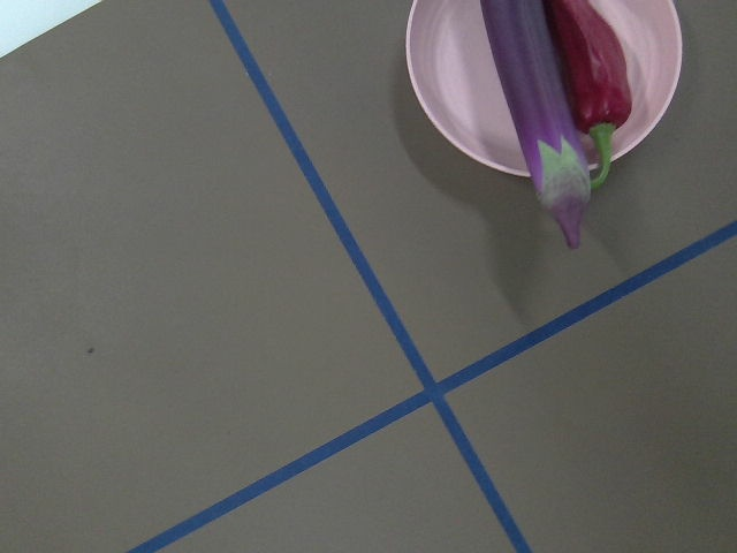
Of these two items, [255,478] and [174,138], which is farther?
[174,138]

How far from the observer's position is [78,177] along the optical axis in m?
0.422

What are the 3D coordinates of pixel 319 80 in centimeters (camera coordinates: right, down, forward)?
(-3.8, -15.5, 41.7)

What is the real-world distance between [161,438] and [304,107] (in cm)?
27.4

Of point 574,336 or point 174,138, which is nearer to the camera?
point 574,336

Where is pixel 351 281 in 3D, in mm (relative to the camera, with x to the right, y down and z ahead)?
(-13, 2, 402)

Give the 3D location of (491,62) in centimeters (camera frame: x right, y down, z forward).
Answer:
(9.3, -16.4, 40.5)

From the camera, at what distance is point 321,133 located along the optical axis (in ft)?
1.356

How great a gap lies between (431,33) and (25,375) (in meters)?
0.401

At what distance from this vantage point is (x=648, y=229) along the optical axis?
0.393 meters

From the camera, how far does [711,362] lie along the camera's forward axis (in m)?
0.383

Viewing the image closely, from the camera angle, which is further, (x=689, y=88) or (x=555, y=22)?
(x=689, y=88)

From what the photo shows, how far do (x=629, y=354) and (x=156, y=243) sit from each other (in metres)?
0.363

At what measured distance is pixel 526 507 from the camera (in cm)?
38.2

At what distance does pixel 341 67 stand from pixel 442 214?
0.461 ft

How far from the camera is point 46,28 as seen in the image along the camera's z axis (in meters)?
0.438

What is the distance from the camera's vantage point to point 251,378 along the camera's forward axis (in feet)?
1.313

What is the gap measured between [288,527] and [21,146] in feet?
1.193

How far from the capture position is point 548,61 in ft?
1.181

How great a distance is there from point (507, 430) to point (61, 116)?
0.423 metres

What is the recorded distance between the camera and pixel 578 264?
39.4cm
